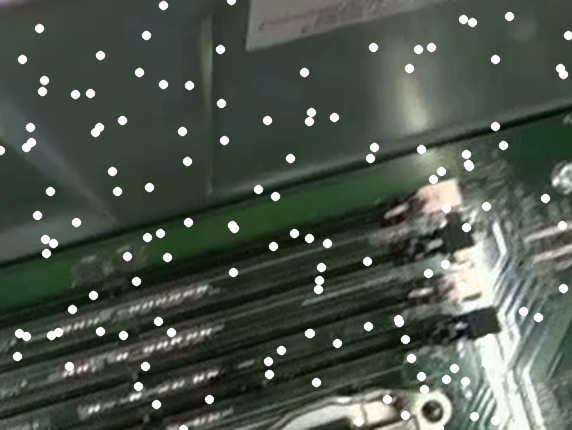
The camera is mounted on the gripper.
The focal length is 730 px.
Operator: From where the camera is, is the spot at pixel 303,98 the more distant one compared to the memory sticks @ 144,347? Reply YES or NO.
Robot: NO
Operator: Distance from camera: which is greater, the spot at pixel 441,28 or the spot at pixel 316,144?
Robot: the spot at pixel 316,144
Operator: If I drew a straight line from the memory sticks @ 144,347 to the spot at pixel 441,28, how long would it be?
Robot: 11.1 cm
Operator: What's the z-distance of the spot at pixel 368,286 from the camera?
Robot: 18.1 cm
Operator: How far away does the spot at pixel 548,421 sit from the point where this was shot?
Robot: 18.4 cm
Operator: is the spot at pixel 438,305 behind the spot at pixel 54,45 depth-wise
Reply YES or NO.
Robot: YES
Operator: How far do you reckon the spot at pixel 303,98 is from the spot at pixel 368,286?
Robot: 8.0 cm
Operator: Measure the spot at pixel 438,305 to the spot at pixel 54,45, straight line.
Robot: 12.9 cm
